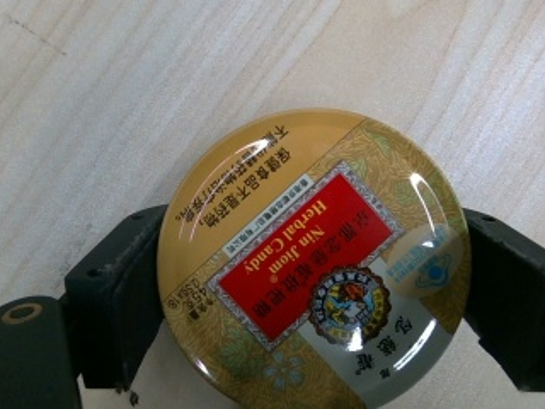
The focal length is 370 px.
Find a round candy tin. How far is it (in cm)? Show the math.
Pixel: (315, 242)
Edge pixels: (159, 258), (469, 258)
Span in pixels = 469 - 159 = 310 px
Physical span ≈ 6.1 cm
Depth = focal length × physical span / span in pixels = 370 × 6.1 / 310 = 7.3 cm
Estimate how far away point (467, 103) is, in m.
0.105
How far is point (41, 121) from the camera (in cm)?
10.2
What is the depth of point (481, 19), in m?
0.104
